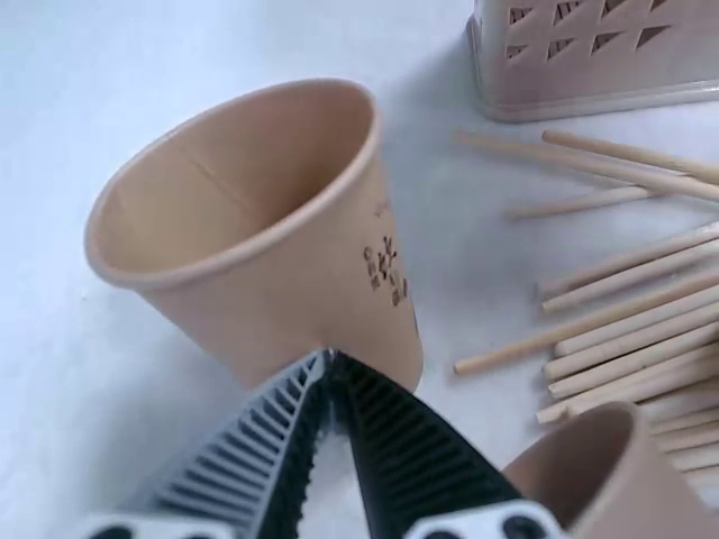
Query: How far off is the surface at <649, 383> from whoever took this picture in millimetres?
Result: 150 millimetres
Query: Looking at this photo, is the surface at <35, 231> or the surface at <607, 382> farther from where the picture was taken?
Result: The surface at <35, 231>
Query: Which is closer to the camera if you compare the surface at <23, 75> and the surface at <516, 40>?
Result: The surface at <516, 40>
Query: For the log: distance between the surface at <301, 33> and the surface at <607, 382> in millimetres?
Result: 180 millimetres
Query: Is the surface at <534, 328> at less than 300 millimetres from the camera? Return a boolean.
Result: True
Query: From this vantage point, how far off is the surface at <301, 33> in millimetres?
Result: 222 millimetres
Query: how far is the surface at <649, 383> from the surface at <534, 328> in real life
(in millimetres)
Result: 35 millimetres
